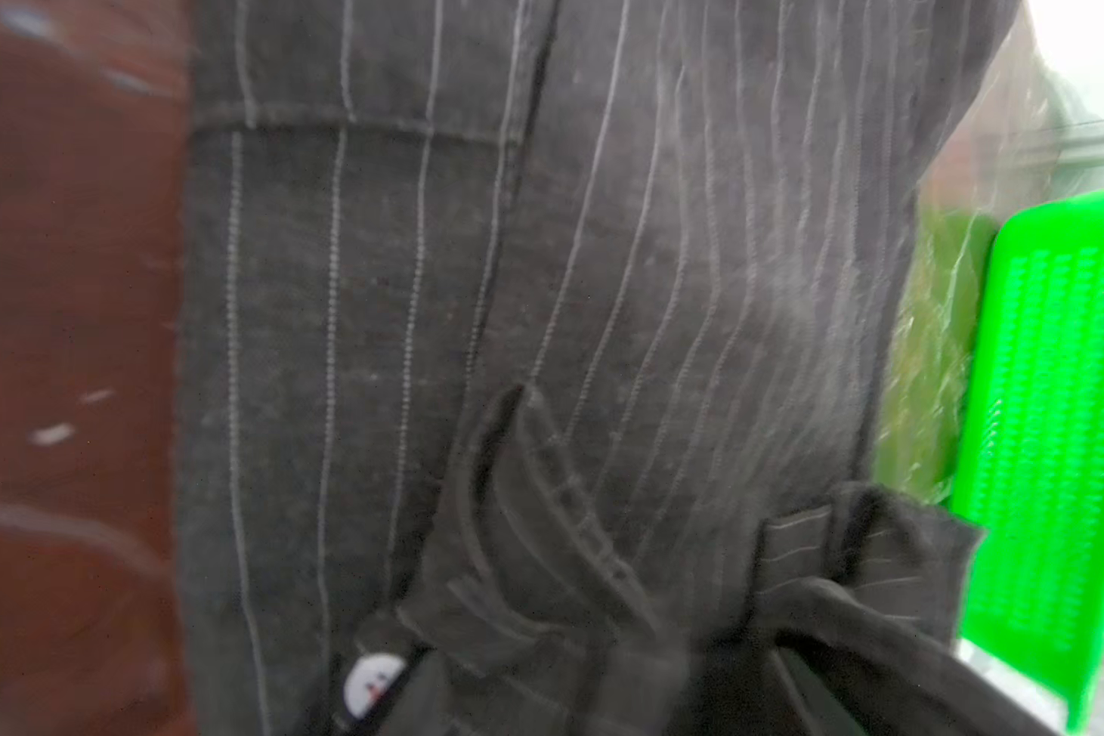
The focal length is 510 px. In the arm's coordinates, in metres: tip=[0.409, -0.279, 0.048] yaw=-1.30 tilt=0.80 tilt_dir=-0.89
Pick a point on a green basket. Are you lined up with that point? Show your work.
Green basket: at (1087, 257)
Where the gripper would land if lowered straight down: (496, 605)
Error right in the image ≈ 0.399 m
Error up in the image ≈ 0.087 m
Image right, in the arm's axes = (cos(yaw), sin(yaw)) = (cos(-1.30), sin(-1.30)) = (0.267, -0.964)
Image up, in the arm's axes = (-sin(yaw), cos(yaw)) = (0.964, 0.267)
Move = error right * image right + error up * image up = 0.399 * (0.267, -0.964) + 0.087 * (0.964, 0.267) = (0.190, -0.361) m
Goal = tip + move = (0.409, -0.279) + (0.190, -0.361) = (0.599, -0.640) m
Distance to move = sqrt(0.190^2 + (-0.361)^2) = 0.408 m
Lined up (within 0.02 m)? 0.408 >= 0.02, so no
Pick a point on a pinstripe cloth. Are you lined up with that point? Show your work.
Pinstripe cloth: at (564, 166)
Where the gripper would land if lowered straight down: (496, 605)
Error right in the image ≈ 0.001 m
Error up in the image ≈ 0.086 m
Image right, in the arm's axes = (cos(yaw), sin(yaw)) = (cos(-1.30), sin(-1.30)) = (0.267, -0.964)
Image up, in the arm's axes = (-sin(yaw), cos(yaw)) = (0.964, 0.267)
Move = error right * image right + error up * image up = 0.001 * (0.267, -0.964) + 0.086 * (0.964, 0.267) = (0.083, 0.022) m
Goal = tip + move = (0.409, -0.279) + (0.083, 0.022) = (0.492, -0.257) m
Distance to move = sqrt(0.083^2 + 0.022^2) = 0.086 m
Lined up (within 0.02 m)? 0.086 >= 0.02, so no
